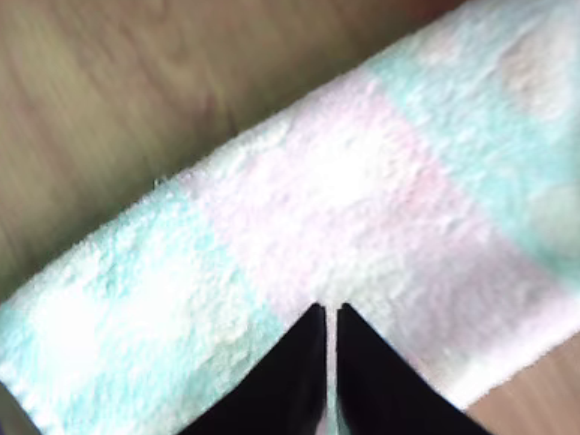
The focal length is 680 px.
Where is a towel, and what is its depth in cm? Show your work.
Location: (385, 194)
Edges: (280, 111), (465, 407)
Apparent size = sqrt((465 - 280)^2 + (407 - 111)^2) = 349 px
Real size: about 11.7 cm
Depth = focal length * real size / apparent size = 680 * 11.7 / 349 = 22.8 cm
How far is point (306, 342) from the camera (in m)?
0.11
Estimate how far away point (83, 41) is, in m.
0.27
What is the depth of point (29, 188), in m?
0.25
